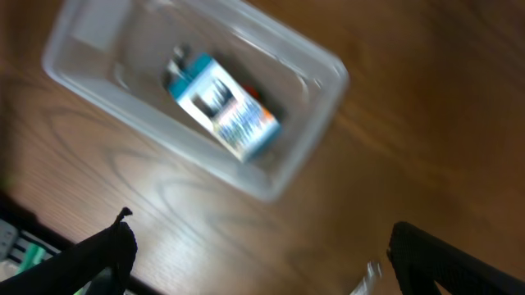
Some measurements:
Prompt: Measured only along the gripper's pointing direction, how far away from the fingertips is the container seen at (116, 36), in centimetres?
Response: 36.0

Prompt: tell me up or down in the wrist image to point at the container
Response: up

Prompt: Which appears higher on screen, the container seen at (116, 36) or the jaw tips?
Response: the container seen at (116, 36)

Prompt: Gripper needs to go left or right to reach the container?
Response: left

